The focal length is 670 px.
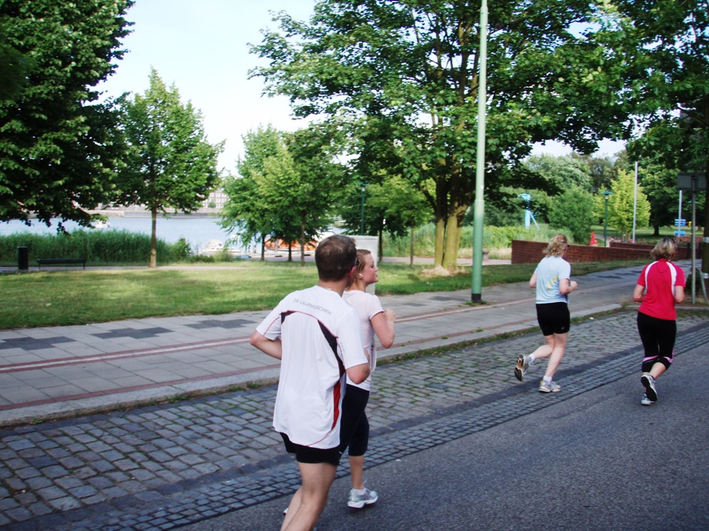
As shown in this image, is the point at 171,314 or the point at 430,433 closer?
the point at 430,433

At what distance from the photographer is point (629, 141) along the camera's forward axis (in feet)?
53.2

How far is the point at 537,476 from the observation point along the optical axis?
471cm

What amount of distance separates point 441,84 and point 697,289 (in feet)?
28.9

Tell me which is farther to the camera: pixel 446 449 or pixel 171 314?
pixel 171 314

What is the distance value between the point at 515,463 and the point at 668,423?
1.94 m

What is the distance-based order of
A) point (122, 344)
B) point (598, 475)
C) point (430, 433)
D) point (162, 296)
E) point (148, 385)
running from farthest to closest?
point (162, 296) > point (122, 344) > point (148, 385) > point (430, 433) > point (598, 475)

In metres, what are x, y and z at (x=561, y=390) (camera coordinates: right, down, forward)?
(2.27, 1.37, 7.33)

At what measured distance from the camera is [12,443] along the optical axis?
16.9 feet

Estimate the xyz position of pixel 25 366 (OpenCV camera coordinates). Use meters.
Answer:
(-3.72, 1.14, 7.57)

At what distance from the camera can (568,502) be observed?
4.24m

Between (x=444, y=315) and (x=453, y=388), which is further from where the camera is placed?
(x=444, y=315)

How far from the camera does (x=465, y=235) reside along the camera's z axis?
52531 millimetres

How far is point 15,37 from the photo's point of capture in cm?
1867

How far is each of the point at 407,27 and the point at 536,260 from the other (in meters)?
18.1

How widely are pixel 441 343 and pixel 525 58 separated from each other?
1069 cm

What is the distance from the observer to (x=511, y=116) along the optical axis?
54.7 ft

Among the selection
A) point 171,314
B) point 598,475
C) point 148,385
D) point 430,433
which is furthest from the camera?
point 171,314

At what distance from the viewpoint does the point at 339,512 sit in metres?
4.16

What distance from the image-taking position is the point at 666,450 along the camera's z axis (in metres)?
5.28

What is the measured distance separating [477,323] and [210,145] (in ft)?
72.5

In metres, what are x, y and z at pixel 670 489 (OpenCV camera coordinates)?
(2.11, 1.49, 4.47)

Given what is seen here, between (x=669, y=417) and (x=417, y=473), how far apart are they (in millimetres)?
2869
